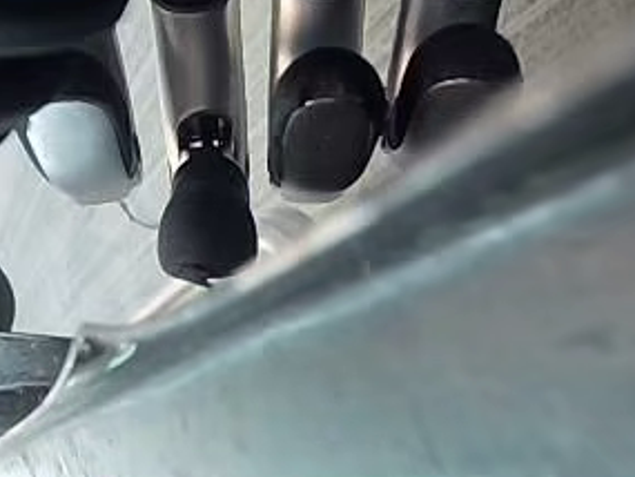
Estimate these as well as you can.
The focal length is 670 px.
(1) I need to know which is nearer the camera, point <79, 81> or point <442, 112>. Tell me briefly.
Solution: point <79, 81>
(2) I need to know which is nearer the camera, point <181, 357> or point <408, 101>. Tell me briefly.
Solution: point <181, 357>
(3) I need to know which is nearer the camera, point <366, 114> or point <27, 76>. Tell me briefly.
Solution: point <27, 76>
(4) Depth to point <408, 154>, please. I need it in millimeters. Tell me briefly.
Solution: Depth: 126 millimetres.
